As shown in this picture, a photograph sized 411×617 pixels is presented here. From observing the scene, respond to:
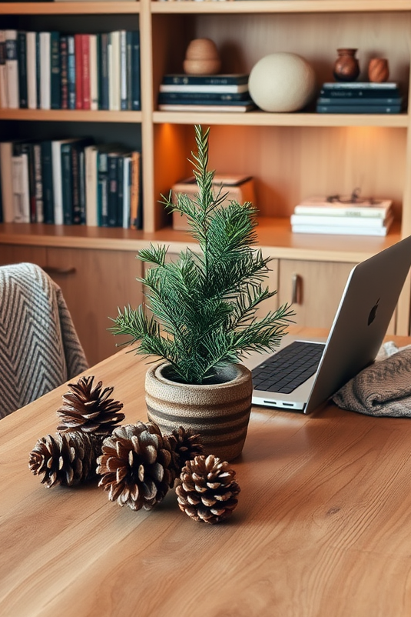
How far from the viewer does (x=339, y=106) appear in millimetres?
3068

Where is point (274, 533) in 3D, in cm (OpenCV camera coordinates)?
(9, 28, 117)

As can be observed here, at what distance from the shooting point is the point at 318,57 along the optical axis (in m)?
3.31

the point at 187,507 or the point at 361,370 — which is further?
the point at 361,370

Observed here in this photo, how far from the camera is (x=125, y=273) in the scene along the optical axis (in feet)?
10.5

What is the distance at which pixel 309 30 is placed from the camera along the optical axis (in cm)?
329

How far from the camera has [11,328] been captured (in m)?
1.91

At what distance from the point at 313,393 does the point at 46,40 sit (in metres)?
2.17

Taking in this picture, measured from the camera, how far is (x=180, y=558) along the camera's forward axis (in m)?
1.10

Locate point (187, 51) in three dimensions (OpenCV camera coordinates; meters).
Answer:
(-0.07, -0.95, 3.42)

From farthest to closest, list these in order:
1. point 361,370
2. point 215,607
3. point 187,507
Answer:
point 361,370 > point 187,507 > point 215,607

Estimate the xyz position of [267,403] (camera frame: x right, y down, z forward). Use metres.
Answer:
(0.11, 0.16, 1.60)

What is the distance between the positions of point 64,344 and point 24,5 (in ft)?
5.35

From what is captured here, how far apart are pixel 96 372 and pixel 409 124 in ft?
5.33

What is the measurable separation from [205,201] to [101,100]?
2.11 meters

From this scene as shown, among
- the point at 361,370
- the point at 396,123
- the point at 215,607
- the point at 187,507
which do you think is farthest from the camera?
the point at 396,123

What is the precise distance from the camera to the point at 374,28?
10.6 feet

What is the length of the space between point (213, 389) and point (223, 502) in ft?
0.57

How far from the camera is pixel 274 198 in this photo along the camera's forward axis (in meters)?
3.50

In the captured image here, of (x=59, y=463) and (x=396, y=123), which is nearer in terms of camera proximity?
(x=59, y=463)

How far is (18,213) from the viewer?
345cm

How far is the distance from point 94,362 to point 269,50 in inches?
50.8

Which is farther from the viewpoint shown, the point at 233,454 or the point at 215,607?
the point at 233,454
